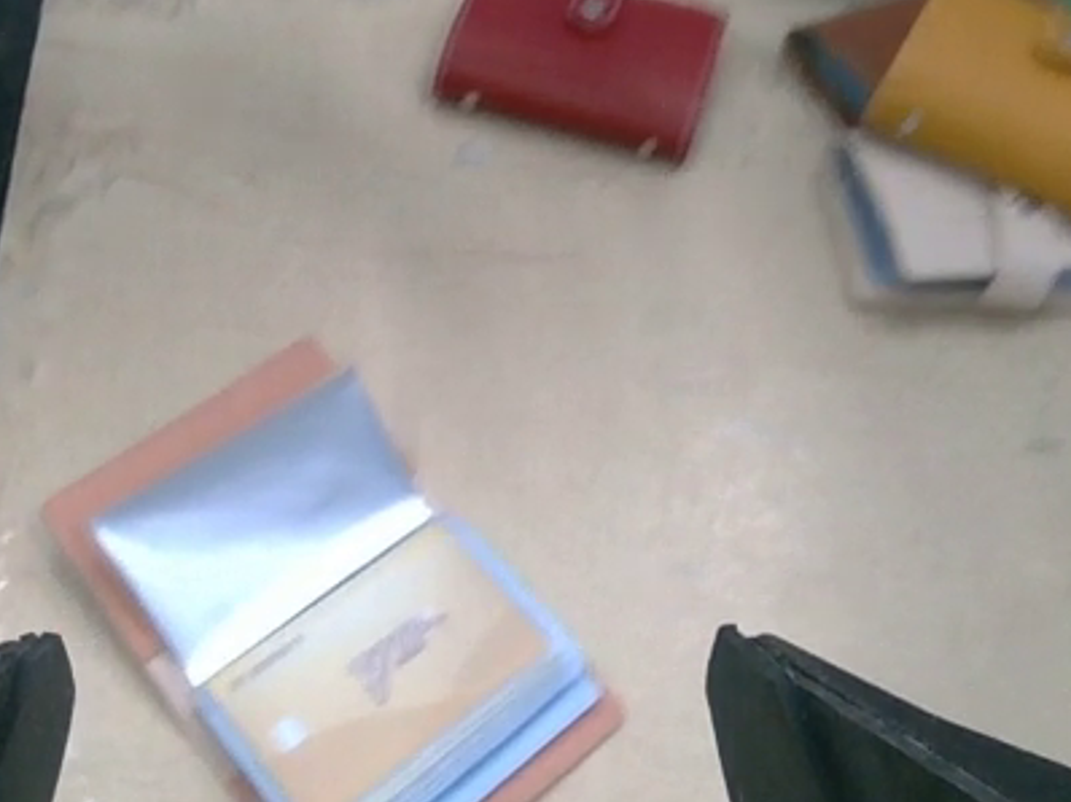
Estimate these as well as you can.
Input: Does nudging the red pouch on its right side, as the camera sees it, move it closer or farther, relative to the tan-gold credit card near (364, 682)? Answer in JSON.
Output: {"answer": "closer"}
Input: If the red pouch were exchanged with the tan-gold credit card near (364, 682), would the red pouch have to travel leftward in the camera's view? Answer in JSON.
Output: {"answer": "yes"}
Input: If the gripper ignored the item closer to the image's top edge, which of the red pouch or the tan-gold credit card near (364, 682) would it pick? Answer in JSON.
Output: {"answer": "the tan-gold credit card"}
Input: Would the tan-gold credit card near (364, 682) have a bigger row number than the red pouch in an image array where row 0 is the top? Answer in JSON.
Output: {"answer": "yes"}
